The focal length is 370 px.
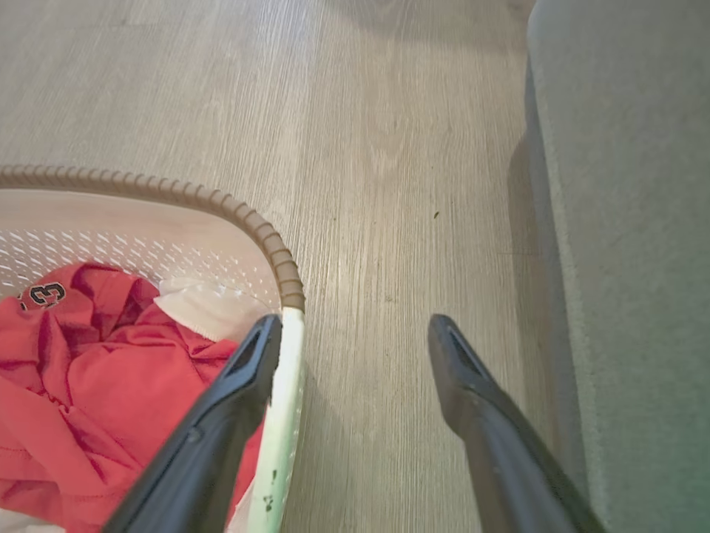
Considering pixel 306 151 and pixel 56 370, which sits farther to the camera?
pixel 306 151

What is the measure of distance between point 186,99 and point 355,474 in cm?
43.3

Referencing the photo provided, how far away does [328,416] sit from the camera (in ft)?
0.94

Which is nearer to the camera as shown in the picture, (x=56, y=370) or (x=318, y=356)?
(x=56, y=370)

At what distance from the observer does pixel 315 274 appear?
13.05 inches

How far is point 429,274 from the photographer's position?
324 millimetres

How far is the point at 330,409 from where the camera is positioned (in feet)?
0.95

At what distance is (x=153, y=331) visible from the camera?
0.26 metres

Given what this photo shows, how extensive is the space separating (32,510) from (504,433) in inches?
10.81

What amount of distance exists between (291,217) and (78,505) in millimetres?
258

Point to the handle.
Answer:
(282, 429)

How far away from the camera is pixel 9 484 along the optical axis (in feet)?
0.66

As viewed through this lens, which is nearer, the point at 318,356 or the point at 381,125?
the point at 318,356

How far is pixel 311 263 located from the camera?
335mm

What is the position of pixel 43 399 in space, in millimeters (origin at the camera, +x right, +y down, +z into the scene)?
(-191, 82, 217)

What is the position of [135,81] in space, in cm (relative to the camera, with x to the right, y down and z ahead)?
(-27.4, -23.2, 44.4)

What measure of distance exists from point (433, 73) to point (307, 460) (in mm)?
415

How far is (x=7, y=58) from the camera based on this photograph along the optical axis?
48.3 centimetres
